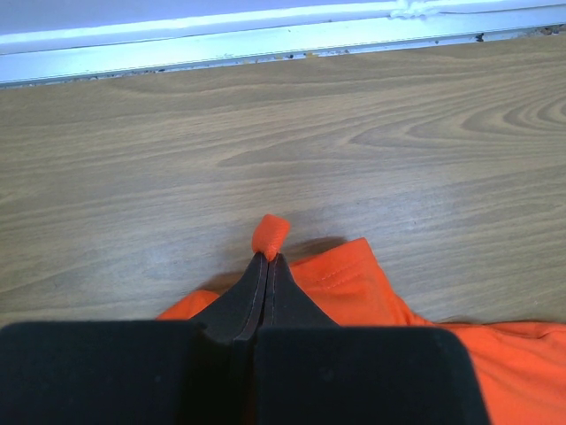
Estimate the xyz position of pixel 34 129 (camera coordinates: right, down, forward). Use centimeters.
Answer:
(-17.3, -6.0, 23.6)

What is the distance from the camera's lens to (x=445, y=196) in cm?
26.5

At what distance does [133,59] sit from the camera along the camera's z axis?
0.254 meters

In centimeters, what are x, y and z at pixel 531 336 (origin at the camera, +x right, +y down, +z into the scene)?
(19.0, 9.2, 26.5)

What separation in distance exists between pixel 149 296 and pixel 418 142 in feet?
0.747

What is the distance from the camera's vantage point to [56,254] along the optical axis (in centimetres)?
23.6

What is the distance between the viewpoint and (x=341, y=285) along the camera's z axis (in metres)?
0.241

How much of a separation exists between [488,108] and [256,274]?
25.3 cm

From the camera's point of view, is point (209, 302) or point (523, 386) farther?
point (523, 386)

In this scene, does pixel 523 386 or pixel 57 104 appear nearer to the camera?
pixel 57 104

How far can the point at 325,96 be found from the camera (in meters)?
0.257

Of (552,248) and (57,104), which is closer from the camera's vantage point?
(57,104)

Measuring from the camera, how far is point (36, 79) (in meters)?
0.242

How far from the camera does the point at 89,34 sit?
0.245 meters

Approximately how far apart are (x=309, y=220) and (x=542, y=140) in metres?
0.200

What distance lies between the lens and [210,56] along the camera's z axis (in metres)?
0.260

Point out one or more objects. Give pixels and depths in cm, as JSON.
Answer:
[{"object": "orange cloth", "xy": [271, 235], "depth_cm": 15.1}, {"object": "white baseboard", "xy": [264, 39], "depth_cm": 26.6}]

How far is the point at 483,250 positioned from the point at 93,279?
0.948ft
